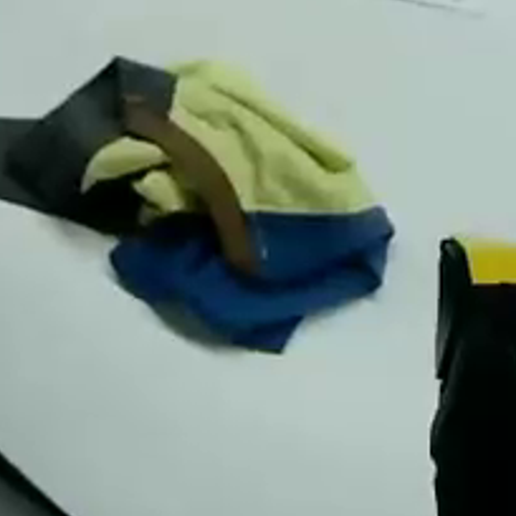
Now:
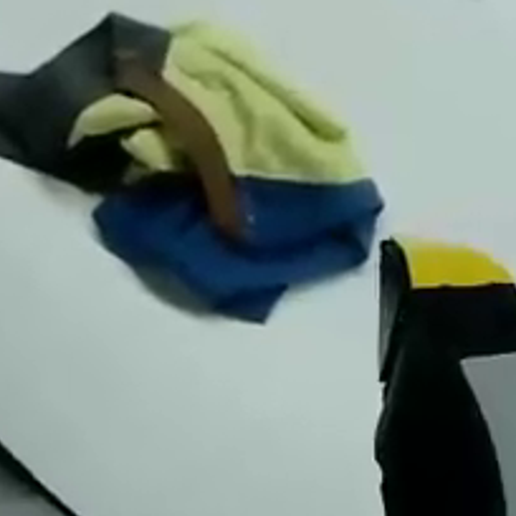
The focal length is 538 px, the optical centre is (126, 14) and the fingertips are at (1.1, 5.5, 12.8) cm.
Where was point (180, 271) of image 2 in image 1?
[195, 307]
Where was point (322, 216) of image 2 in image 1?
[333, 246]
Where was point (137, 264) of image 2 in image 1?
[154, 301]
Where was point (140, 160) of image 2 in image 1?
[152, 202]
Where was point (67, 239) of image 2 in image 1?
[85, 280]
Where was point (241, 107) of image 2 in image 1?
[249, 145]
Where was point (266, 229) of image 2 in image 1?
[278, 262]
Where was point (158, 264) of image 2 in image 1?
[172, 300]
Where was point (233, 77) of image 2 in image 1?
[240, 115]
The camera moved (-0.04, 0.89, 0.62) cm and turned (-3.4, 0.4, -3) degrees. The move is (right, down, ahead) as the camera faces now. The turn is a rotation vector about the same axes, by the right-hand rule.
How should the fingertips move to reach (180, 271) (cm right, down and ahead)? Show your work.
Match in image 1: (195, 307)
Lens distortion: too large to triangulate
Estimated depth ~ 26.9 cm
Right of the camera ~ 3.0 cm
Down from the camera ~ 14.1 cm
From the fingertips = (right, down, depth) - fingertips = (3.0, 14.1, 26.9) - (1.1, 5.5, 12.8) = (1.9, 8.6, 14.1) cm
Between the fingers? no
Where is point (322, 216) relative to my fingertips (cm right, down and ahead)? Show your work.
Match in image 1: (333, 246)
Lens distortion: too large to triangulate
Estimated depth ~ 27.6 cm
Right of the camera ~ 11.2 cm
Down from the camera ~ 11.5 cm
From the fingertips = (right, down, depth) - fingertips = (11.2, 11.5, 27.6) - (1.1, 5.5, 12.8) = (10.1, 6.0, 14.8) cm
Between the fingers? no
